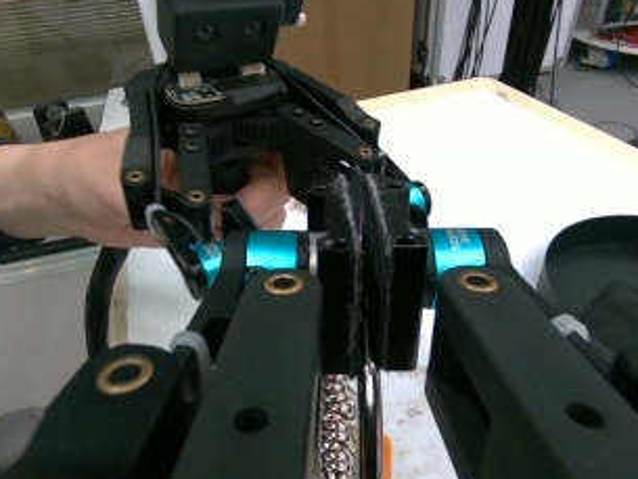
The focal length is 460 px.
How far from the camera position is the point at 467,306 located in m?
0.070

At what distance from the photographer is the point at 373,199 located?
0.331 ft

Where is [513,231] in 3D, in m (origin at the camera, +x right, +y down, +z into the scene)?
(0.171, -0.007, 0.400)

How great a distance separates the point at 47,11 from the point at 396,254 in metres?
2.256

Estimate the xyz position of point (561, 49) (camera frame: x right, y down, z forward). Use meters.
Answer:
(1.123, -0.882, 2.091)

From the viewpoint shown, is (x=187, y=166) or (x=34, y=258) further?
(x=34, y=258)

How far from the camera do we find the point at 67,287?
1.457 metres

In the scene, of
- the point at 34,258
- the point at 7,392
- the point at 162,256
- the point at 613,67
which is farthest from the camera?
the point at 613,67

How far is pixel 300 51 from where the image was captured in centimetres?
179.0

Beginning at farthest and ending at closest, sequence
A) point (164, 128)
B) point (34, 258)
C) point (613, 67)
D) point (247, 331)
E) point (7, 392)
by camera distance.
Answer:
point (613, 67) → point (34, 258) → point (7, 392) → point (164, 128) → point (247, 331)

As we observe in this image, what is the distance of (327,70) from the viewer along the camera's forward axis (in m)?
1.871

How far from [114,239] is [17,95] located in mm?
2158

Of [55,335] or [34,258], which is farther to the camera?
[34,258]

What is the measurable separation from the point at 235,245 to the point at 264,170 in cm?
12.4

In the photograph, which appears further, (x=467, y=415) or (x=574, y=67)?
(x=574, y=67)

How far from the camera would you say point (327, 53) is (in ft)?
5.996

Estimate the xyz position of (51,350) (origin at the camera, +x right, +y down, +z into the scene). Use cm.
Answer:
(-74.8, 31.0, 126.2)

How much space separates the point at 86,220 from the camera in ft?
0.769

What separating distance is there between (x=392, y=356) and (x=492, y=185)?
41.0 centimetres

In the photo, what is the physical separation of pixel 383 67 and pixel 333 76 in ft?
0.753

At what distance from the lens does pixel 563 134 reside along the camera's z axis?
21.17 inches

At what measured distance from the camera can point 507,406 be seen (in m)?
0.054

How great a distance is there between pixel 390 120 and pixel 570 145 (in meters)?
0.214
